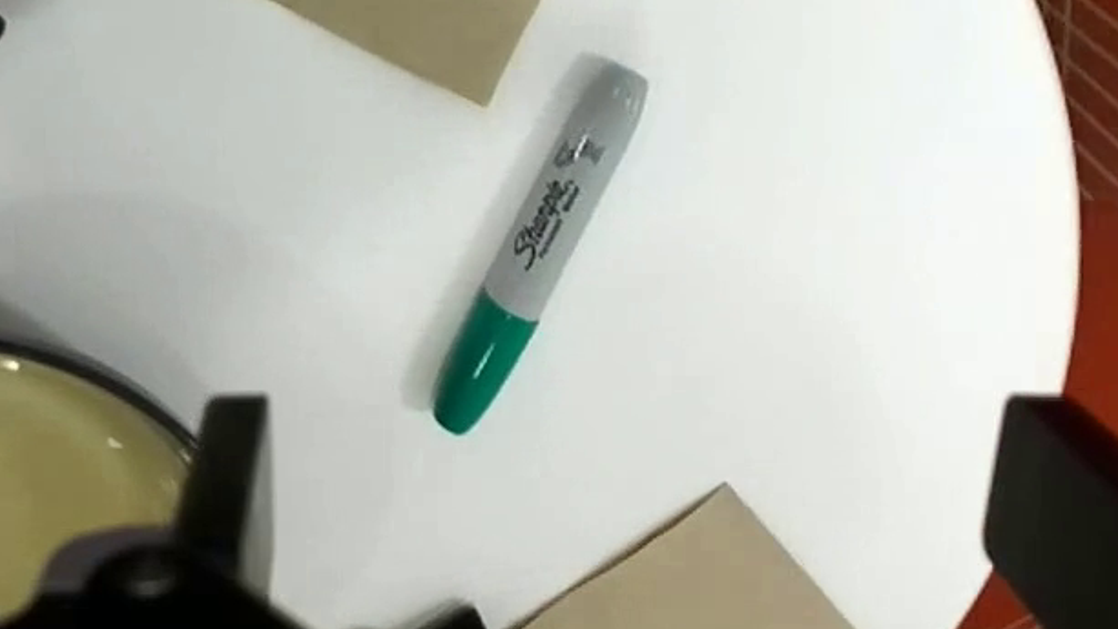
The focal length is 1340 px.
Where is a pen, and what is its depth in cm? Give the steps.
Location: (538, 236)
Opposite edges: (446, 429), (625, 68)
Size in the image = √((625 − 446)² + (429 − 68)²) = 403 px
True size ≈ 13.3 cm
Distance from the camera = focal length × true size ÷ size in the image = 1340 × 13.3 ÷ 403 = 44.2 cm
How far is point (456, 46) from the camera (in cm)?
41.1
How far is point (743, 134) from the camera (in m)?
0.435
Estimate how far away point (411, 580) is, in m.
0.509
